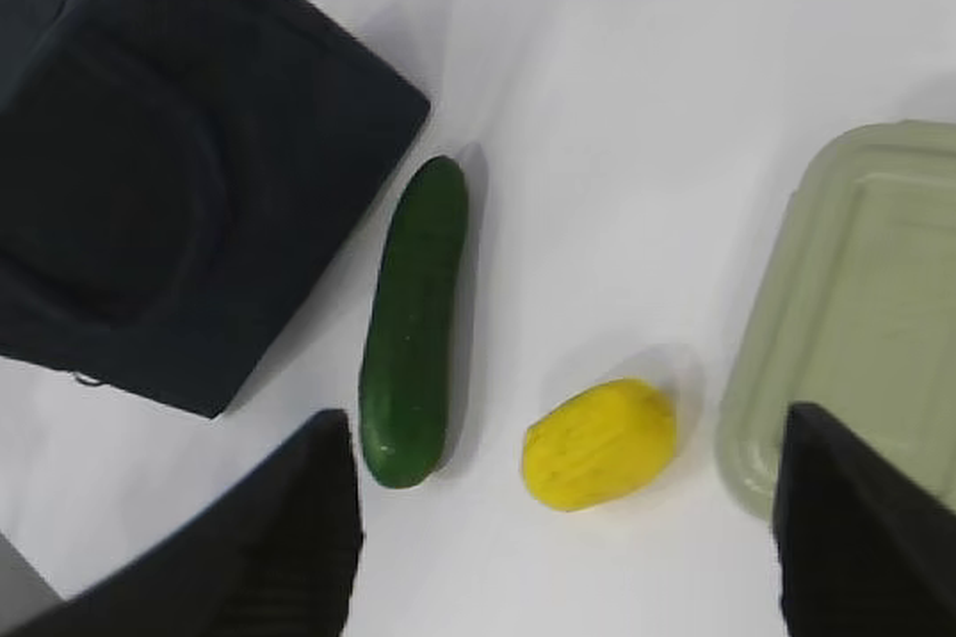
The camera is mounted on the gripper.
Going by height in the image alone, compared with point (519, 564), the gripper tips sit higher.
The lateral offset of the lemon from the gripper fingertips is 0.018 m to the right.
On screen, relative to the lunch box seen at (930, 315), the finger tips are lower.
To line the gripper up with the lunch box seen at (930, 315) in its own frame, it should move 0.114 m to the right and 0.046 m down.
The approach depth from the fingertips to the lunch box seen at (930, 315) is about 0.135 m.
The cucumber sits 0.320 m from the gripper's fingertips.
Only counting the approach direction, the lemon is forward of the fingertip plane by 0.186 m.
